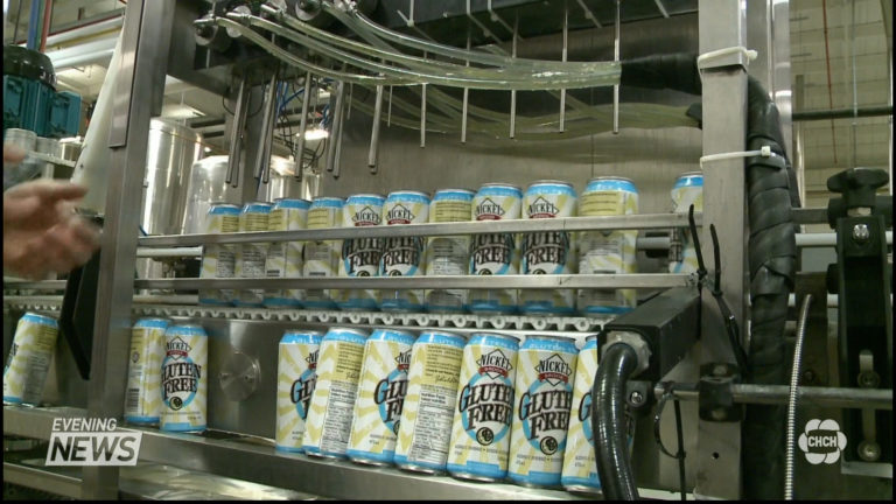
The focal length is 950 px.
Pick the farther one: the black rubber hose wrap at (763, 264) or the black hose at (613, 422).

I'd go with the black rubber hose wrap.

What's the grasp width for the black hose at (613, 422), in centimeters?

About 2.7 centimeters across.

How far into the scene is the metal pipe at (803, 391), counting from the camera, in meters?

That's 0.846 meters.

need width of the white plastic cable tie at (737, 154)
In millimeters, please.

It's about 5 millimeters across.

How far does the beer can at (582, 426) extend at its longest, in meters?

I'd say 0.165 meters.

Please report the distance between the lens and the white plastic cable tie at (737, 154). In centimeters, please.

It's 99.4 centimeters away.

